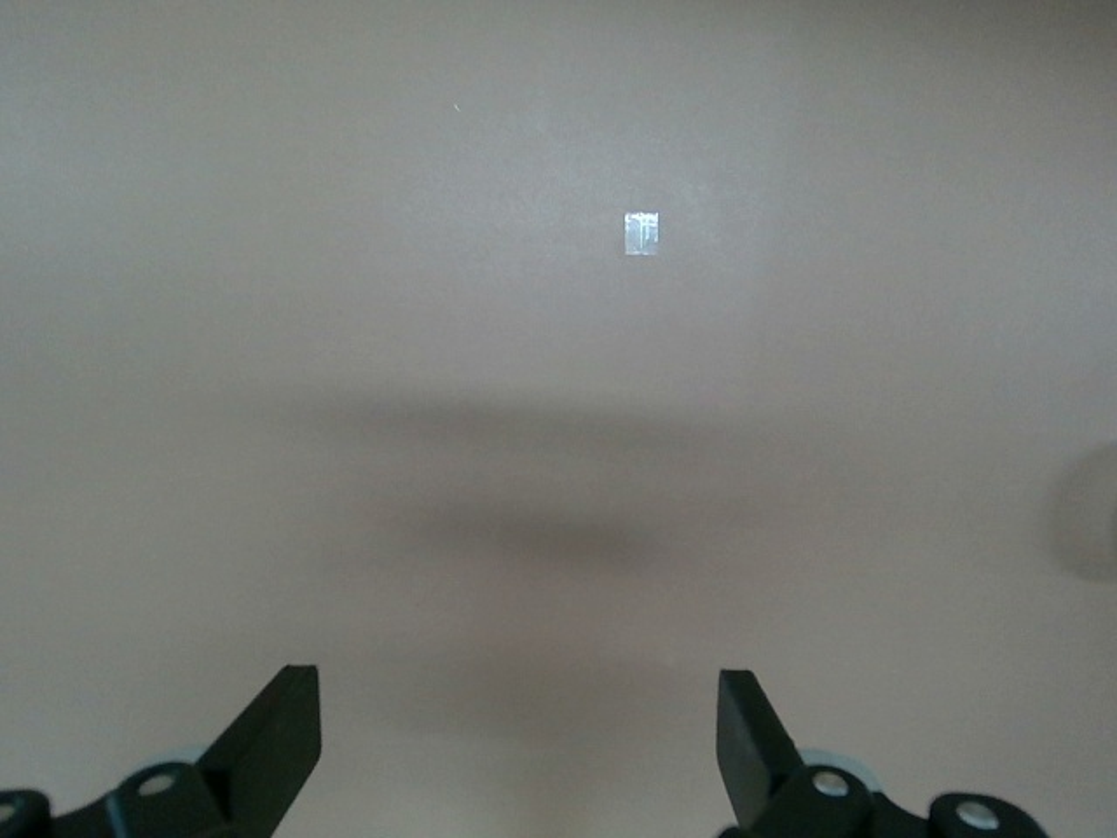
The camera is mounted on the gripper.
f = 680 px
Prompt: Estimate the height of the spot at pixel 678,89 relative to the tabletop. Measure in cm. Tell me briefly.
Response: It's 0.0 cm up.

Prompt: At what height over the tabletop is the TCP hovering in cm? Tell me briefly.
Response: I'd estimate 37.3 cm.

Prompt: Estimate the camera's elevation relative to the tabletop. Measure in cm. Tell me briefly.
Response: It's 52.0 cm up.

